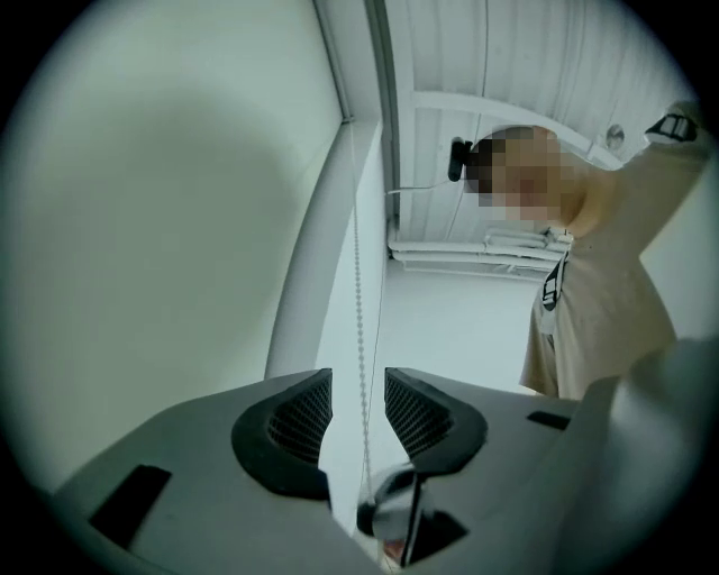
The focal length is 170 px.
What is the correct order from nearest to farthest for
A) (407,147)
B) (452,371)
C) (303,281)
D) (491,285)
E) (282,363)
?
(282,363) → (303,281) → (407,147) → (452,371) → (491,285)

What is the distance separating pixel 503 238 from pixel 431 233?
83.5 centimetres

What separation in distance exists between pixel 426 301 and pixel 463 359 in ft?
2.414

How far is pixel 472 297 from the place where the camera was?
179.0 centimetres

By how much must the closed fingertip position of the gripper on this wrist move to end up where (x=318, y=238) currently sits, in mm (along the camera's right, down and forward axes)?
(-88, -143, 195)

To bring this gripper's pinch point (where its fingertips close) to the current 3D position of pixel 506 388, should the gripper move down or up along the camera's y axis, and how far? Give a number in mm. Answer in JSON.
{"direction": "down", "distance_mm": 1003}

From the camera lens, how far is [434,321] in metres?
1.719

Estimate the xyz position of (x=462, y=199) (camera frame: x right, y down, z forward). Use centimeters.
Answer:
(100.6, -87.7, 144.5)

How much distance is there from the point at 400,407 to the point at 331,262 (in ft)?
0.755

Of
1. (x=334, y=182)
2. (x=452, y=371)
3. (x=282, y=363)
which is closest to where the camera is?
(x=282, y=363)

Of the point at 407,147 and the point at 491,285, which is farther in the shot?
the point at 491,285

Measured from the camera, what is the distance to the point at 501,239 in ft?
4.953

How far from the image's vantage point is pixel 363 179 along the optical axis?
1.322 feet

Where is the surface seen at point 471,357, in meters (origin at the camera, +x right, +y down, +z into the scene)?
(1.129, 0.730, 1.501)

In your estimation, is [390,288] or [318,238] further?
[390,288]

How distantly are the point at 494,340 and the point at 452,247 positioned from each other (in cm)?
112.8

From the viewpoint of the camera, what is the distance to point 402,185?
1261mm

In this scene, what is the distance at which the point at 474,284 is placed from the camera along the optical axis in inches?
72.99

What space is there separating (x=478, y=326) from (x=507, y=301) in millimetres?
563

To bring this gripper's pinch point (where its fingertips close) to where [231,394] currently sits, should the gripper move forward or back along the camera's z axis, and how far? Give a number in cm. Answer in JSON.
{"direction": "back", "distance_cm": 5.5}

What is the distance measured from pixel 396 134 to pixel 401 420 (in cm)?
160.3

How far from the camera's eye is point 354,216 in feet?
1.121

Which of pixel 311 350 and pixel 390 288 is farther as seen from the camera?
pixel 390 288

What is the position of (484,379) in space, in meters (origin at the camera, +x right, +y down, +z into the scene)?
(1.254, 0.940, 1.384)

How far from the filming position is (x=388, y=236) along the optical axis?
172.7 cm

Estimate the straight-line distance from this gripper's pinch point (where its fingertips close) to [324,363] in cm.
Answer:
15.2

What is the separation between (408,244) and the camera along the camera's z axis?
5.336 ft
